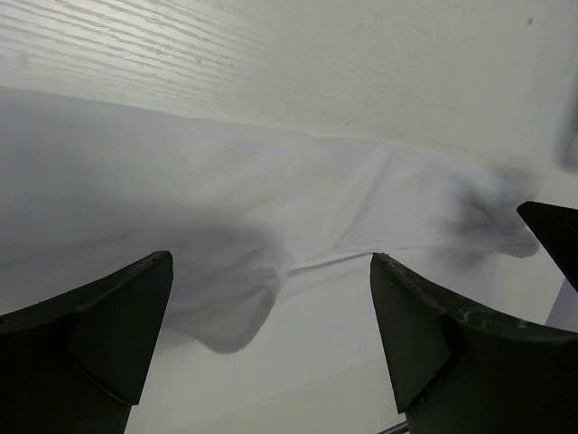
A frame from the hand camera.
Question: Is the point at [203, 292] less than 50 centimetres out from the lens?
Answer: Yes

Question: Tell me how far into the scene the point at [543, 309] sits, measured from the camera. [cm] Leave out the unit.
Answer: 61.5

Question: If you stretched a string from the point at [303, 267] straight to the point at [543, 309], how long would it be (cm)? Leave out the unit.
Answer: 56.7

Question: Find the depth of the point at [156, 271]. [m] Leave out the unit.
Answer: 0.133

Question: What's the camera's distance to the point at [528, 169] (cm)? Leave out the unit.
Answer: 42.2

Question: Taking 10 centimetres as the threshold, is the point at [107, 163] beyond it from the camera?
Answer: Yes

